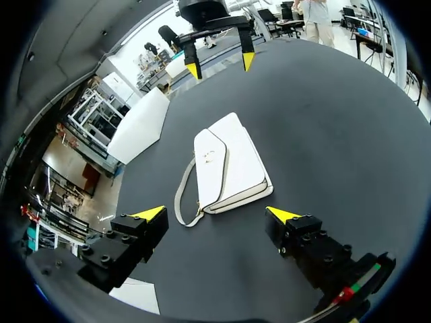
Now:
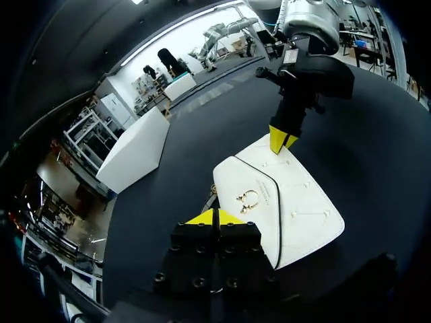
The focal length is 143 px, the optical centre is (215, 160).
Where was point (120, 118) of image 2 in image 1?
[123, 95]
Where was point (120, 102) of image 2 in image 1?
[122, 80]
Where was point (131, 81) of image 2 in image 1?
[132, 58]
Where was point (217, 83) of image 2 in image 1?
[214, 61]
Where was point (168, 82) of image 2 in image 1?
[170, 57]
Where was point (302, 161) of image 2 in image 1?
[261, 133]
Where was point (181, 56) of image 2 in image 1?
[183, 31]
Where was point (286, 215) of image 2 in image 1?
[231, 168]
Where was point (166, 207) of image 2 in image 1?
[164, 169]
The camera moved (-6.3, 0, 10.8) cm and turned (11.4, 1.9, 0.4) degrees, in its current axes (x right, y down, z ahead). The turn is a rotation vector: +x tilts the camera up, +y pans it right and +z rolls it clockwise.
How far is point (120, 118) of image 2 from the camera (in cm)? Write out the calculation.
Same point in image 1: (123, 95)
Lens distortion: too large to triangulate
Estimated depth ≈ 391.1 cm
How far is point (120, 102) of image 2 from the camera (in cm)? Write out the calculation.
Same point in image 1: (122, 80)
Lens distortion: too large to triangulate
Estimated depth ≈ 411.0 cm
